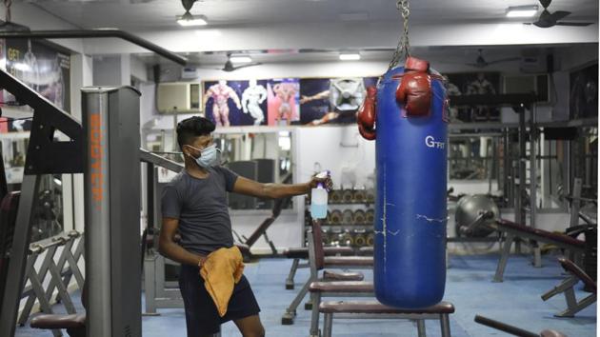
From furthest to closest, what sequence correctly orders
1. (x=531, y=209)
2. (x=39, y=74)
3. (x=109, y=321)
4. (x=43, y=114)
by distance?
(x=531, y=209), (x=39, y=74), (x=43, y=114), (x=109, y=321)

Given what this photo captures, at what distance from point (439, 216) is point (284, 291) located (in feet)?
13.4

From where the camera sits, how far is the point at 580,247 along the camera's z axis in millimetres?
6789

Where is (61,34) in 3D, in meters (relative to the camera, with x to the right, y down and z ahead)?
(-0.85, -0.48, 2.37)

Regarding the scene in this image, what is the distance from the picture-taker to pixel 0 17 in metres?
5.79

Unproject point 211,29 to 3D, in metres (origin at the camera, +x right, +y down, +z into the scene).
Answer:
(-1.02, -1.61, 7.66)

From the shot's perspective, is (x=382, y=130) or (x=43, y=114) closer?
(x=43, y=114)

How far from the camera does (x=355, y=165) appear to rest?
384 inches

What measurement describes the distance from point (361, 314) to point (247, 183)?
1092mm

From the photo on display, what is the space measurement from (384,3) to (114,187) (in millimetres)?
5149

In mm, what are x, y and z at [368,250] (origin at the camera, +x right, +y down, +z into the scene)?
(709, 858, 6902)

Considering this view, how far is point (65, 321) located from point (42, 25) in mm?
4390

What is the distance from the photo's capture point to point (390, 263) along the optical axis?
3271mm

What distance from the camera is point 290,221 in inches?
390

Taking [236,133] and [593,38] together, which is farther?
[236,133]

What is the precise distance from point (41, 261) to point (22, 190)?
4.36 meters

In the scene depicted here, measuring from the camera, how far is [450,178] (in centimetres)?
1000

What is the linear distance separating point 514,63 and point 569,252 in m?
3.22

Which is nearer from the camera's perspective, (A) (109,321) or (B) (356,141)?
(A) (109,321)

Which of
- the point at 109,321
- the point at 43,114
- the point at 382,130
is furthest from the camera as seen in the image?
the point at 382,130

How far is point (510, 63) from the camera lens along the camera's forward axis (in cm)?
1011

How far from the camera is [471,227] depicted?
855 centimetres

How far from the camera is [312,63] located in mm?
10086
